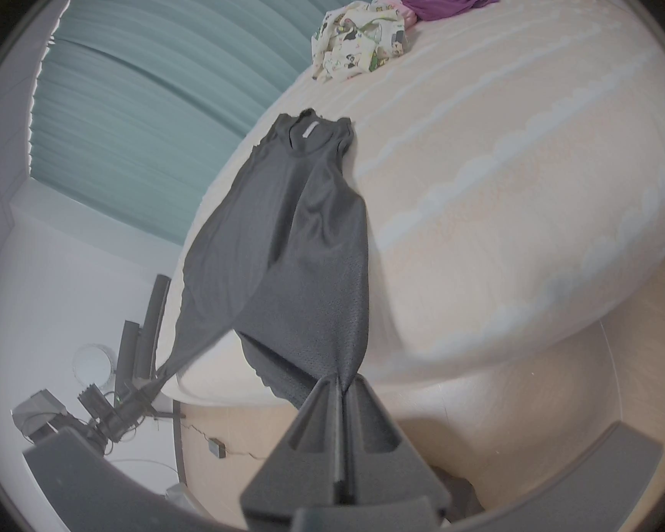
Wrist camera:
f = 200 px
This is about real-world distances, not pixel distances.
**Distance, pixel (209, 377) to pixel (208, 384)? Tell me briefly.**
I'd say 23 mm.

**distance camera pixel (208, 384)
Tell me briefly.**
About 267 mm from the camera.

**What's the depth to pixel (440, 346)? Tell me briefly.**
Approximately 89 mm.

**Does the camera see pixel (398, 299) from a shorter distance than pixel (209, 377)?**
Yes.

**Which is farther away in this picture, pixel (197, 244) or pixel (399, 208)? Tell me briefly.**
Pixel (197, 244) is more distant.

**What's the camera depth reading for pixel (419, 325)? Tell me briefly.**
Roughly 94 mm from the viewpoint.

